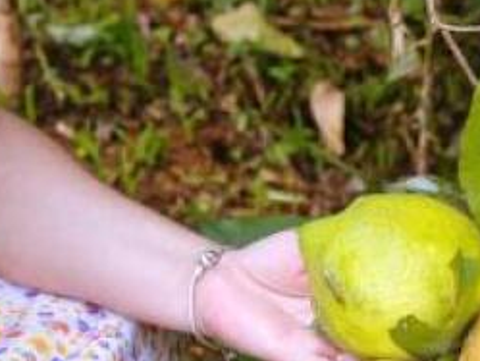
the unripe green lemon at (398,275) → the silver bracelet at (197,273) length = 9 inches.
proximity winner the silver bracelet vs the unripe green lemon at (398,275) = The unripe green lemon.
